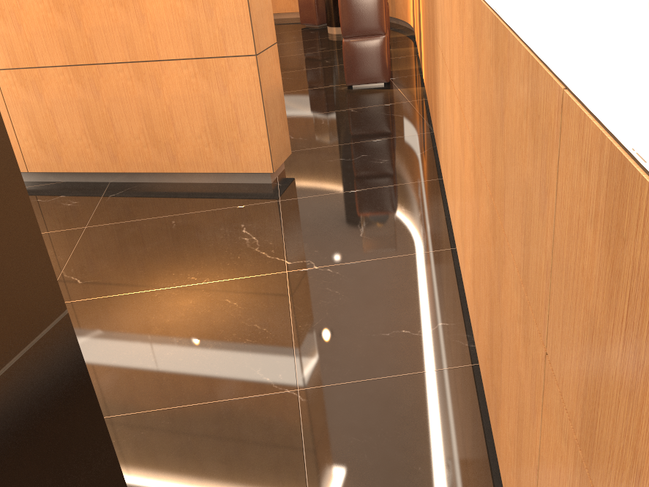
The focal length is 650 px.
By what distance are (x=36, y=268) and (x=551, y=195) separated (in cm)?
112

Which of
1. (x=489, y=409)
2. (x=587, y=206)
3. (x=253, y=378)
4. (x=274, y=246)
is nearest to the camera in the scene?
(x=587, y=206)

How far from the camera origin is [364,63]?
22.3ft

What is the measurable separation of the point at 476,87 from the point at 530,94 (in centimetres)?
90

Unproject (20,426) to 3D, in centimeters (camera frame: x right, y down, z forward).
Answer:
(-69, 41, 145)

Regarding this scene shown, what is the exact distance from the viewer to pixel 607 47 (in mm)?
821

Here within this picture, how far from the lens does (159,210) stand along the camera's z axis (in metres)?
4.52

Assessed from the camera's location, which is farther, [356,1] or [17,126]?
[356,1]

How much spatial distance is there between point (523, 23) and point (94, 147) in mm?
4232

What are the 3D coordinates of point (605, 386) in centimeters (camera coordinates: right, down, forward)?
(38, 19, 89)

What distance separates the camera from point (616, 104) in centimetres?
80

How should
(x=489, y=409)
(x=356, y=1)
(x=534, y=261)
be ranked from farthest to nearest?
(x=356, y=1) → (x=489, y=409) → (x=534, y=261)

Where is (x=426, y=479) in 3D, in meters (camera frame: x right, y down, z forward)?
(0.34, 0.80, 2.19)

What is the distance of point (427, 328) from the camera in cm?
296

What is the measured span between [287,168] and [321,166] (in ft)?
0.88

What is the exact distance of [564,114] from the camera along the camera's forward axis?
1.03 metres

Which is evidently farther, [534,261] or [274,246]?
[274,246]

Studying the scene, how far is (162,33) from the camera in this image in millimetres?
4369

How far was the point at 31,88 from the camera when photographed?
15.9 feet

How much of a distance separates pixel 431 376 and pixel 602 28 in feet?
6.56

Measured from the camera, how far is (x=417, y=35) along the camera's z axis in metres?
7.74

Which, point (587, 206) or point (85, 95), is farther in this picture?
point (85, 95)

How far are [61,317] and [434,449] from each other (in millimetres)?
1381
